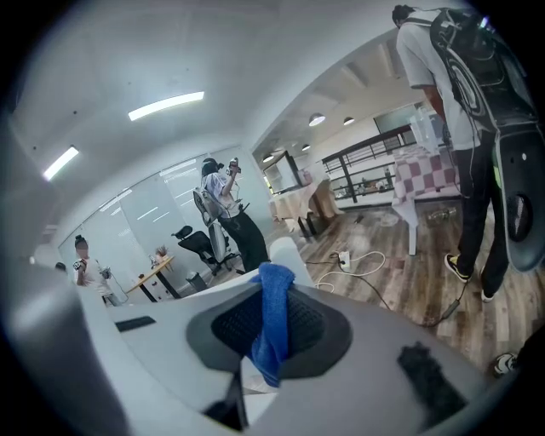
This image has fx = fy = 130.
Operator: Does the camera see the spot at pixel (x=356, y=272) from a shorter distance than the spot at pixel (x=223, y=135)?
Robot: yes
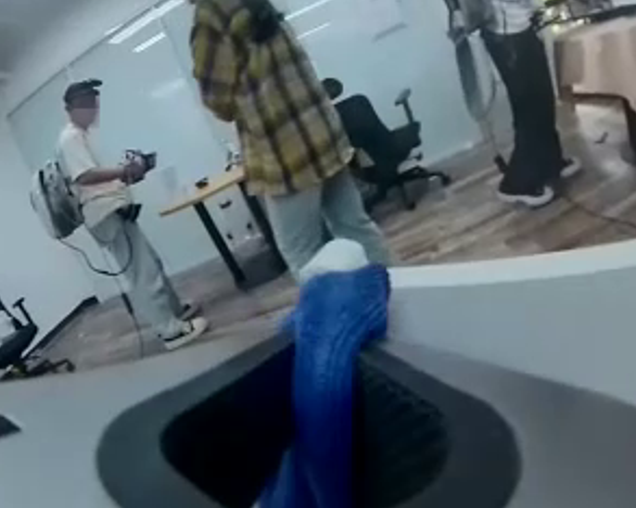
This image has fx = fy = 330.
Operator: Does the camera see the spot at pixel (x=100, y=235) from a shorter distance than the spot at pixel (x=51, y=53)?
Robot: yes
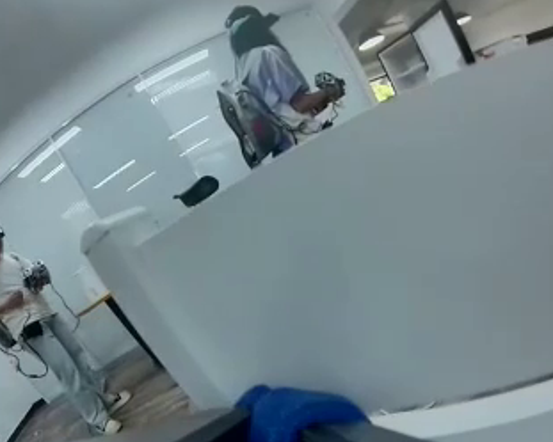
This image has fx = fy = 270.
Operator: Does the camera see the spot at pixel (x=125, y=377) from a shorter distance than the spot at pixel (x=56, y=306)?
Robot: yes
